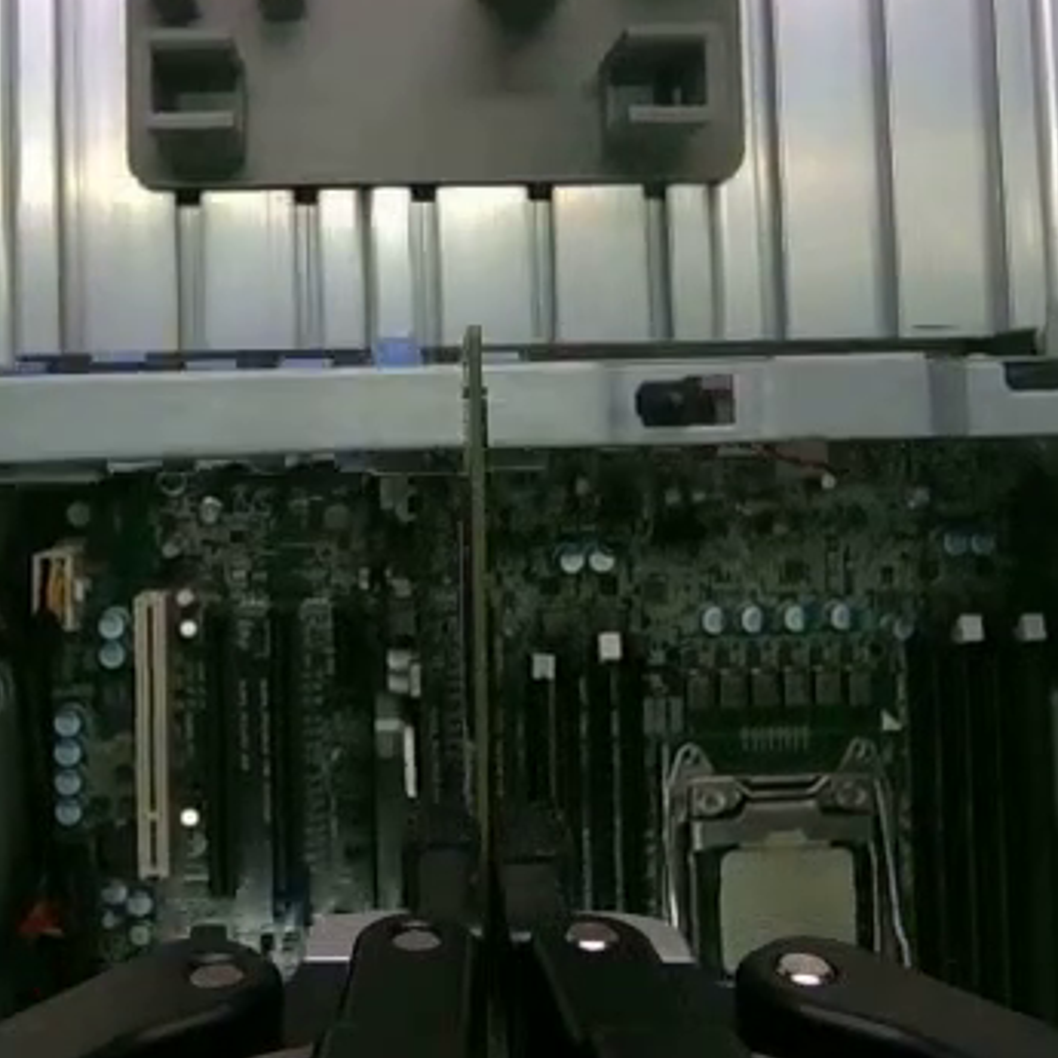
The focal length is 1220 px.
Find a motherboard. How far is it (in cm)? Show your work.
Pixel: (725, 627)
Opposite edges: (46, 721), (929, 703)
Span in pixels = √((929 - 46)² + (721 - 703)²) = 883 px
True span ≈ 28.1 cm
Distance from the camera = focal length × true span / span in pixels = 1220 × 28.1 / 883 = 38.8 cm
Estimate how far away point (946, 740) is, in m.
0.390
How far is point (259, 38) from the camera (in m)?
0.407
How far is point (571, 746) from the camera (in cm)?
38.5
